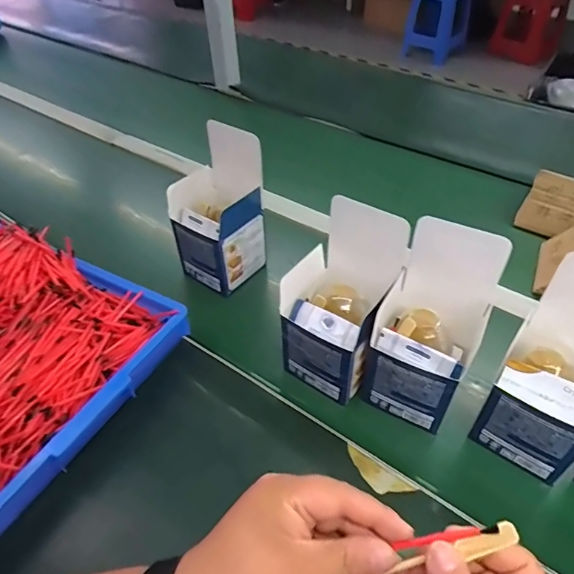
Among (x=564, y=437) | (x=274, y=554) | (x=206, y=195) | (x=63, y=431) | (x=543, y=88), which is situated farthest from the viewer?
(x=543, y=88)

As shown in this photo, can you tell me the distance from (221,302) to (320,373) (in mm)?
213

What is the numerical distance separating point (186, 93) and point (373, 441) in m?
1.157

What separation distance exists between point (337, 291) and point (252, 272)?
0.613 ft

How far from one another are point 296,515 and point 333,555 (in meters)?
0.030

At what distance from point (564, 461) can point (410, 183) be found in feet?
2.301

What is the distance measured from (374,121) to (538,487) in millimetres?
951

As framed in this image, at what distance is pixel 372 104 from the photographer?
1.124 meters

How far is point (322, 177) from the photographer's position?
1083 mm

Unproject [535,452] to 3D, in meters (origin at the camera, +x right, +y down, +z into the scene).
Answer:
(0.217, 0.144, 0.388)

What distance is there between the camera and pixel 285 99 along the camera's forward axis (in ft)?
3.706

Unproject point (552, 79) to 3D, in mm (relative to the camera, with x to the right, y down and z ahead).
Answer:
(1342, -1050, 2257)

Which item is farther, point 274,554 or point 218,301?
point 218,301

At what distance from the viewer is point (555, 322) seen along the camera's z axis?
395mm

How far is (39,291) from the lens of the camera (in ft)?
1.556

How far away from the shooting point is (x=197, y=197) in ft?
1.893

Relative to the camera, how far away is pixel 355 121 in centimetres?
114.8

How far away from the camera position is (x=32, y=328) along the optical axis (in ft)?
1.495

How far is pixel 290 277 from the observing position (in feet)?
1.424

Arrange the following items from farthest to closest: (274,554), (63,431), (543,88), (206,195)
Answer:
(543,88) > (206,195) > (63,431) > (274,554)

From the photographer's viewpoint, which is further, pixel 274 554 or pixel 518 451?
pixel 518 451

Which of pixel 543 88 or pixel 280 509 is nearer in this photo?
pixel 280 509

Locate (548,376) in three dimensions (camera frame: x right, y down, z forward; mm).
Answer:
(219, 75, 373)
